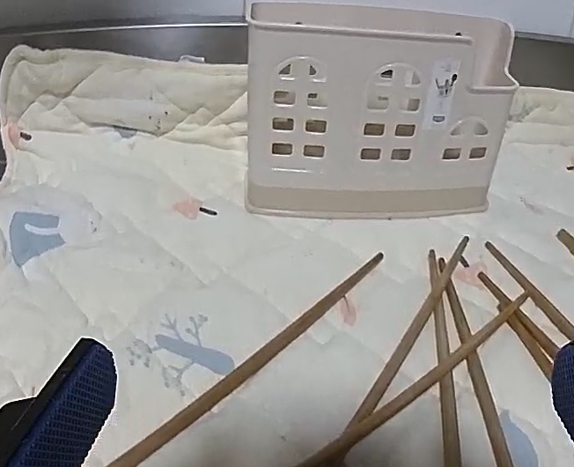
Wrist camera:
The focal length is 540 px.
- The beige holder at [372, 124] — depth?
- Approx. 35.5 centimetres
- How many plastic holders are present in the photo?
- There is one plastic holder in the photo.
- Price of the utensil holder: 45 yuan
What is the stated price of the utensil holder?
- The stated price of the utensil holder is 45 yuan.
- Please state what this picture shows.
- The picture shows several wooden chopsticks and a beige plastic holder on a quilted, patterned cloth, with parts of a gripper visible at the edges.
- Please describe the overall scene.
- A light-coloured quilted cloth with a printed pattern covers the surface. A plastic container with window-shaped openings stands towards the back, and thin wooden sticks lie scattered in front of it. Dark blue textured gripper fingers appear at the lower left and right edges.
